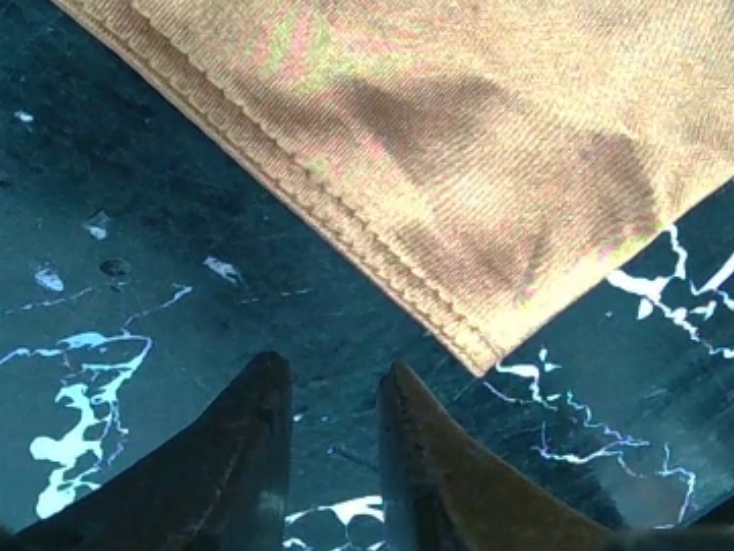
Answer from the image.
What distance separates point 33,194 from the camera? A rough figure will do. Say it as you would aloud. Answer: five inches
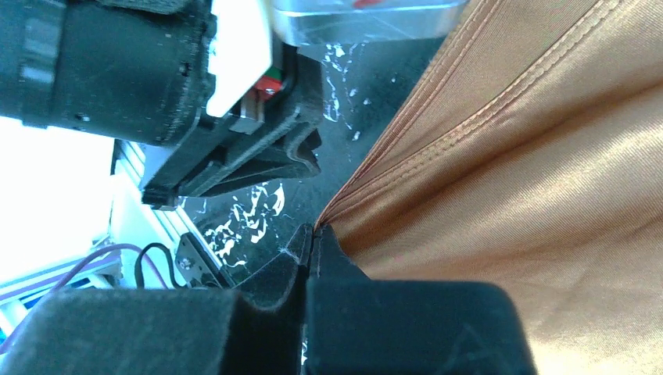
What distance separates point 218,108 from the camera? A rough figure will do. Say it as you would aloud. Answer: four inches
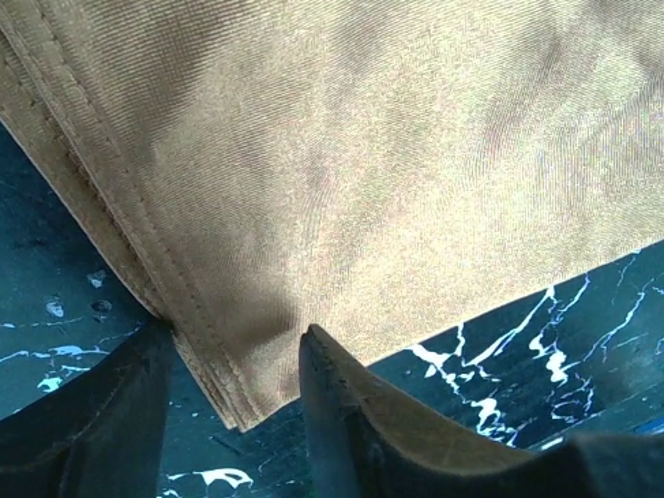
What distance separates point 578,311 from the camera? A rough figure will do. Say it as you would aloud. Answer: nine inches
